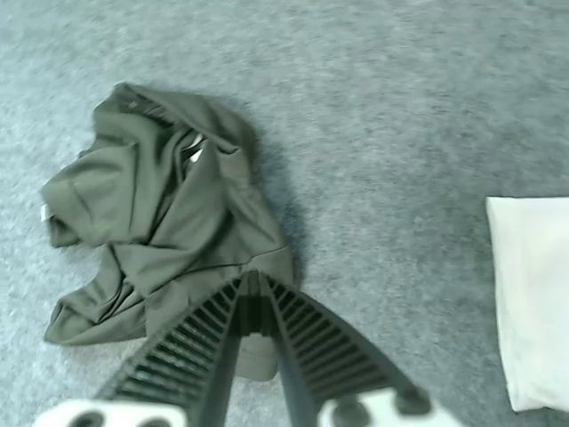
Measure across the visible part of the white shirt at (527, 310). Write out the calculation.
Actual size ≈ 14.5 cm
Edge pixels: (527, 198), (527, 409)
Size in the image = 409 - 198 = 211 px
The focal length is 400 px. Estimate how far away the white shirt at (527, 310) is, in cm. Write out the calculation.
Distance from the camera = focal length × actual size / size in the image = 400 × 14.5 / 211 = 27.5 cm
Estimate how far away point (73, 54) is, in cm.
36.6
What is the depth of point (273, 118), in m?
0.328
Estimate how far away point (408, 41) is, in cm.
32.5
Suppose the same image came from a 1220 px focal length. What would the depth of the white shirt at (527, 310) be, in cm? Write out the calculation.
Distance from the camera = focal length × actual size / size in the image = 1220 × 14.5 / 211 = 83.8 cm
